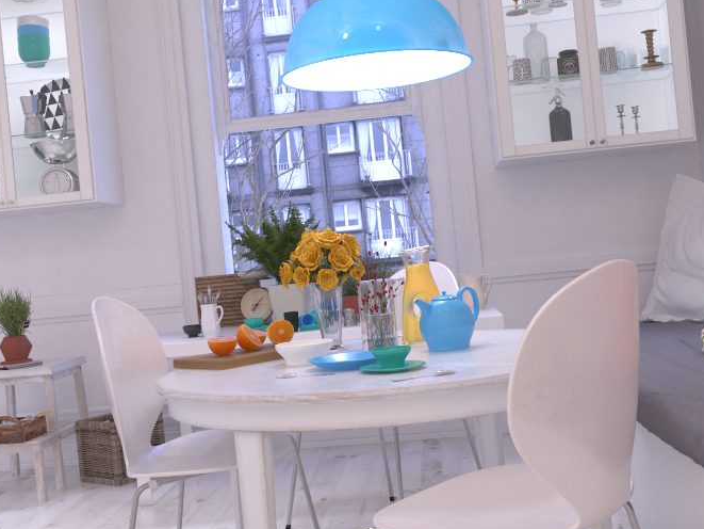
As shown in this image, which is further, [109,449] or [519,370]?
[109,449]

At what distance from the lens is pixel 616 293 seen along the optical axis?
1.47 m

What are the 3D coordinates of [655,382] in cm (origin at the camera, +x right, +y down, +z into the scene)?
(80, 31, 250)

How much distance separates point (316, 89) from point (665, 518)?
1590 millimetres

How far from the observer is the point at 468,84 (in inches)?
175

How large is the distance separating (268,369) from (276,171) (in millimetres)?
5713

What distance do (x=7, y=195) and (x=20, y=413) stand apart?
1.10m

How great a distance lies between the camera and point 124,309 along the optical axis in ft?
8.00

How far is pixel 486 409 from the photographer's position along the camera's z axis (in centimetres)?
186

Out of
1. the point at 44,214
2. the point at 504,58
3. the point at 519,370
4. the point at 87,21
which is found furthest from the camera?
the point at 44,214

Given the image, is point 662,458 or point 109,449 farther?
point 109,449

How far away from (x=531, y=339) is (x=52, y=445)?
3180 millimetres

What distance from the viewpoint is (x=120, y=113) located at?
460 centimetres

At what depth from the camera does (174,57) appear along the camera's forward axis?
4.57 meters

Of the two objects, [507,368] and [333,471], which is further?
[333,471]

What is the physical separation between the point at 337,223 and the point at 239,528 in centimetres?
533

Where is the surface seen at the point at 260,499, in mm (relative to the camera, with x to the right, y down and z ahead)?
(-187, 478, 1931)

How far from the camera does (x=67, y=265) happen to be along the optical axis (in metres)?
4.64

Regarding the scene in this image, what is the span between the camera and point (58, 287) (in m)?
4.64

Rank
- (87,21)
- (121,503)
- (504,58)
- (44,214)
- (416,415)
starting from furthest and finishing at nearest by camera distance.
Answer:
(44,214), (87,21), (504,58), (121,503), (416,415)

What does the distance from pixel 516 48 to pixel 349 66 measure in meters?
1.30

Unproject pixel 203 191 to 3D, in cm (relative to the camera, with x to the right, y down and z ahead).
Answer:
(-72, -36, 461)

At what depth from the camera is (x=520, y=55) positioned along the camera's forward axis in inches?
159
